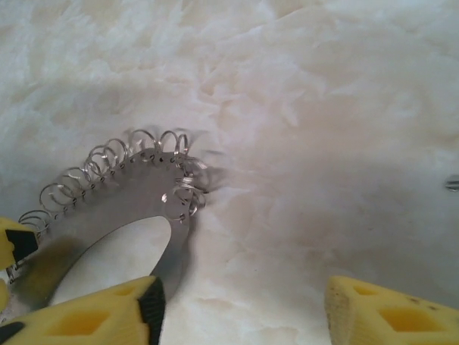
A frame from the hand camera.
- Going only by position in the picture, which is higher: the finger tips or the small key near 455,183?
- In the picture, the small key near 455,183 appears higher than the finger tips.
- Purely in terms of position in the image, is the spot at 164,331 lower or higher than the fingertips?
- In the image, the spot at 164,331 appears lower than the fingertips.
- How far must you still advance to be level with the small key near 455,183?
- That'd be 57 mm.
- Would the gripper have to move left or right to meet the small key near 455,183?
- Looks like right.
